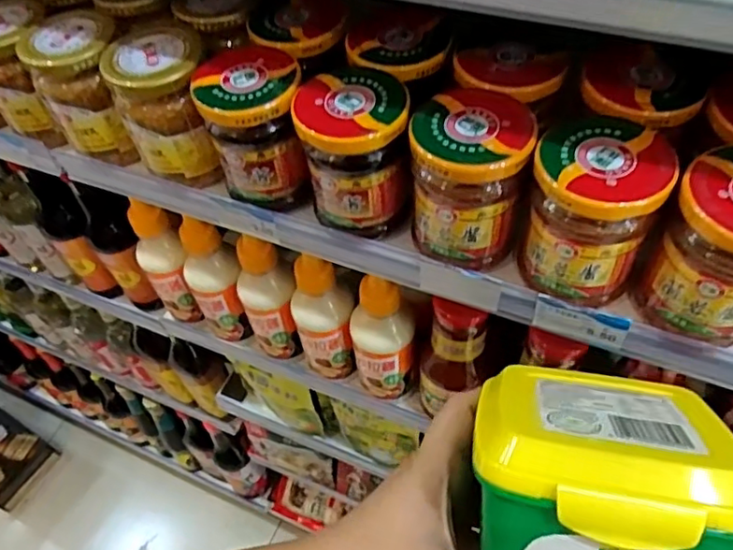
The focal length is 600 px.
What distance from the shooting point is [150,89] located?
0.370 meters

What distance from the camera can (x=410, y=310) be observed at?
48.9cm

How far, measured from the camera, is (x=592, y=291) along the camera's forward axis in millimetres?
326

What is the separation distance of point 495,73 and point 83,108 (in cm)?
27.3

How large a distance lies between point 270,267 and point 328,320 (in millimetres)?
65

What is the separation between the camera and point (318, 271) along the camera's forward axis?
467 mm

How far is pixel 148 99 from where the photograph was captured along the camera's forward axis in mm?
374

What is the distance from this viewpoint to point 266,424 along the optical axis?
80.0 centimetres

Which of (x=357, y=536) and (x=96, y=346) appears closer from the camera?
(x=357, y=536)

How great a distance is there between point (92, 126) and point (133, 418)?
841 millimetres

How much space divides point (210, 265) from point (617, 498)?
407 millimetres

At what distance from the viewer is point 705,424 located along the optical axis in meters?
0.219

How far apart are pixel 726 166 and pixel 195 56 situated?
0.300m

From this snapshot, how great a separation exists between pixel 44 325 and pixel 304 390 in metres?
0.546

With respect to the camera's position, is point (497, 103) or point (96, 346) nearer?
point (497, 103)

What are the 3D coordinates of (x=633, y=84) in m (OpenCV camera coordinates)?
(0.143, -0.102, 0.320)

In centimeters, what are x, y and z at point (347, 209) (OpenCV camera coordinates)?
(-1.2, -3.9, 35.8)

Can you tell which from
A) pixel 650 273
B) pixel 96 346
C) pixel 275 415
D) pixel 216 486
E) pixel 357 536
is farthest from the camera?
pixel 216 486

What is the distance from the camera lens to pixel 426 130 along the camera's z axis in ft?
1.015

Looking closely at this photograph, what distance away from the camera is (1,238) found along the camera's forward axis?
0.689m

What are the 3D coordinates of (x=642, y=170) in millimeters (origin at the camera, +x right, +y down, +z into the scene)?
(130, -49, 281)

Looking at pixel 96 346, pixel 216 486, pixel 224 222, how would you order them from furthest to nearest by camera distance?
pixel 216 486 > pixel 96 346 > pixel 224 222

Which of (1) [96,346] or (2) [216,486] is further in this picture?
(2) [216,486]
